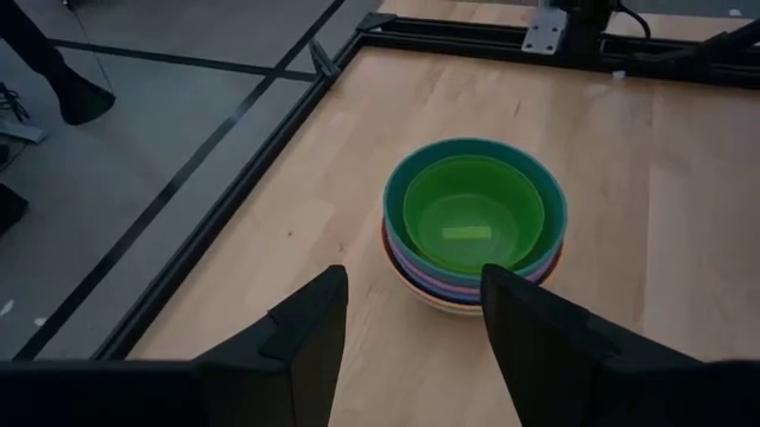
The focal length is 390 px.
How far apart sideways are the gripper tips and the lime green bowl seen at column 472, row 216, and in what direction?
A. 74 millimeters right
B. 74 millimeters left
A. 74 millimeters right
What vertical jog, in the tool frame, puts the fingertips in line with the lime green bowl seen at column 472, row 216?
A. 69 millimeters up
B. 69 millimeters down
B. 69 millimeters down
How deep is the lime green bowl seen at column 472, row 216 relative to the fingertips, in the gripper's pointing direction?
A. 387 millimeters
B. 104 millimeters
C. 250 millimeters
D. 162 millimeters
C. 250 millimeters
